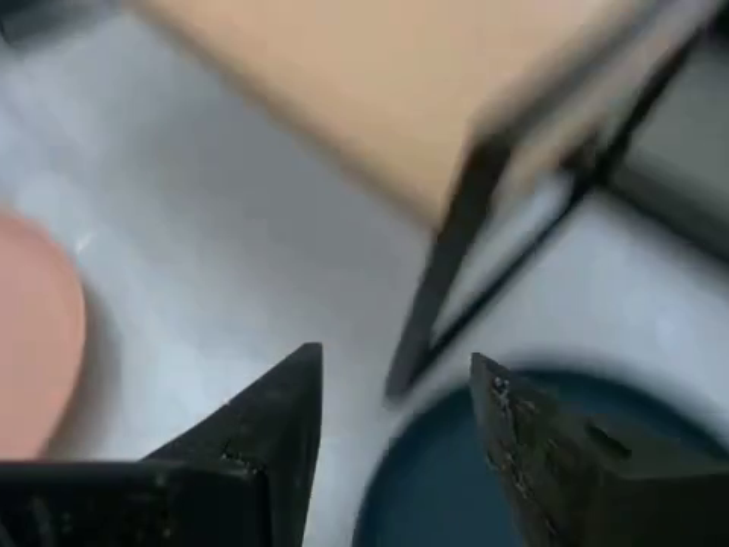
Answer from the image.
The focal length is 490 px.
**Question:** Does the spot at pixel column 158, row 177 lie farther from the camera than the dark teal plate at column 439, row 479?
A: Yes
B: No
**Answer:** A

**Question:** What distance separates the spot at pixel column 278, row 131 from the camera?
A: 18.2cm
B: 32.9cm
**Answer:** B

**Question:** Can you estimate how far the dark teal plate at column 439, row 479 is from the spot at pixel column 687, row 383?
A: 10.3cm
B: 28.7cm
C: 20.4cm
D: 14.4cm
**Answer:** D

